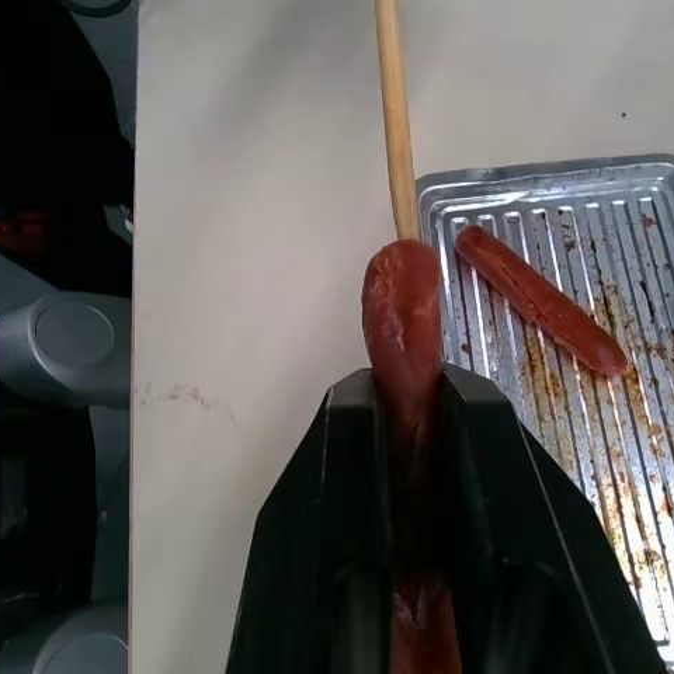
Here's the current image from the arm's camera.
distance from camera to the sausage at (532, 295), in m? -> Around 0.237 metres
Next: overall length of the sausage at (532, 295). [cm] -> Around 9.0 centimetres
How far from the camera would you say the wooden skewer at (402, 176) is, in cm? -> Around 11.4 centimetres
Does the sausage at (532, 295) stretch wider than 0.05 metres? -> No
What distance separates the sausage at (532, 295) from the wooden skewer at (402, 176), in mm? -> Around 138 millimetres
